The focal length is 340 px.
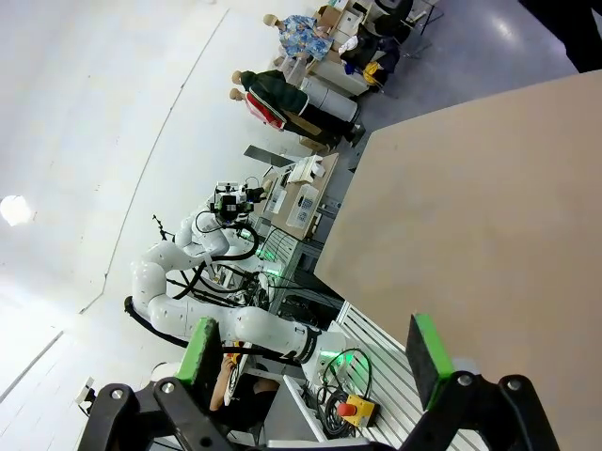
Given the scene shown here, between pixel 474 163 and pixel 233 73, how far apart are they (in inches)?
134.14

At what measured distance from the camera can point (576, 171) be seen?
1.325ft

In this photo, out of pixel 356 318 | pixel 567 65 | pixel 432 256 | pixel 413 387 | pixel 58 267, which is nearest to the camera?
pixel 432 256

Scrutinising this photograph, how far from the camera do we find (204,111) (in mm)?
3744

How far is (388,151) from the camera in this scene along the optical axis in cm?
107.7

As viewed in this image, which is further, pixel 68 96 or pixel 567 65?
pixel 68 96

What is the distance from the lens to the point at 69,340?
293.7cm

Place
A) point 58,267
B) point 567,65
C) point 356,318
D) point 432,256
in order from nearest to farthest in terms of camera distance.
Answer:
1. point 432,256
2. point 356,318
3. point 567,65
4. point 58,267

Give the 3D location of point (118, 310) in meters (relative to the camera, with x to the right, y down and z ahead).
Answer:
(-2.350, 1.020, 3.856)

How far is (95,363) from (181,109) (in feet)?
9.795

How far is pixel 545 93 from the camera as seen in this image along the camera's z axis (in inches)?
19.73

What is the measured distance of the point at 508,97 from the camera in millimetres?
603

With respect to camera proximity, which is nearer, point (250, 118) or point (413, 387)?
point (413, 387)

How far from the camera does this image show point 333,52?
358.6 centimetres

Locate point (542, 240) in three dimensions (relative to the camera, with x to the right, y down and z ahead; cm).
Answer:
(37.3, 1.4, 43.6)

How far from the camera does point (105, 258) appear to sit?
3.669 metres

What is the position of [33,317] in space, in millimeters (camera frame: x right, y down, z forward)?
(-3042, 975, 2904)

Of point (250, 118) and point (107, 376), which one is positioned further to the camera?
point (250, 118)

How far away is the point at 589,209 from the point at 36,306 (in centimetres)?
455.2

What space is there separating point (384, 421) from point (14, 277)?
466.0cm

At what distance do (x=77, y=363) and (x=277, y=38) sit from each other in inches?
172.31

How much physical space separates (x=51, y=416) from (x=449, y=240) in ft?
10.112

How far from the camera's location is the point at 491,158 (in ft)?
2.000
